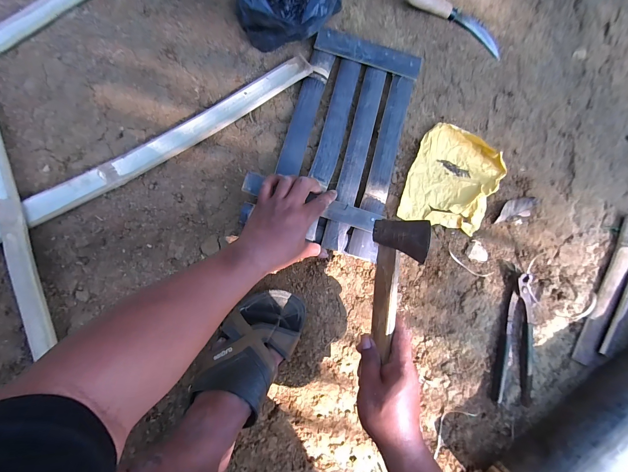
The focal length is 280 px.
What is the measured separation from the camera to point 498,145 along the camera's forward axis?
0.485m

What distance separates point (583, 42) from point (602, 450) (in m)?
0.679

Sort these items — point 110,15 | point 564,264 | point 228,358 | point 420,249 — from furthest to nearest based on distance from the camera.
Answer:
point 564,264 → point 110,15 → point 228,358 → point 420,249

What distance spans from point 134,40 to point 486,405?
0.812 m

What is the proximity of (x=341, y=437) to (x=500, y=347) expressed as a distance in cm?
29.9

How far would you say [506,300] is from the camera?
46.3cm

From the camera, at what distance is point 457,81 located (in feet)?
1.563

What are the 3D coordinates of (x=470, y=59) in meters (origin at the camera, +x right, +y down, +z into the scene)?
(0.273, -0.308, 0.481)

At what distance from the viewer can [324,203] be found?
394 millimetres

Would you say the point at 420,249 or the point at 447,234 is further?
the point at 447,234

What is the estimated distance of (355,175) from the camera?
17.23 inches

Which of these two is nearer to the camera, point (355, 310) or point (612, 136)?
point (355, 310)

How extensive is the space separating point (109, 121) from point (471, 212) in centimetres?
60.1

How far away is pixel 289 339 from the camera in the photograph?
1.299 feet

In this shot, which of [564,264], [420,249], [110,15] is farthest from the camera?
[564,264]

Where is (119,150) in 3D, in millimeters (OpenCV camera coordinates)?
(-299, -131, 422)

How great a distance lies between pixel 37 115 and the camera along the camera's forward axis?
1.348ft

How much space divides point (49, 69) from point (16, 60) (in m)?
0.048

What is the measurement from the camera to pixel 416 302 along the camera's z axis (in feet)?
1.498

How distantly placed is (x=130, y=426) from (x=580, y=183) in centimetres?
71.5

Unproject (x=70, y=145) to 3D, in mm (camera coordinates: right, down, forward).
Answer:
(-365, -135, 414)

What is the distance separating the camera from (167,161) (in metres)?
0.429
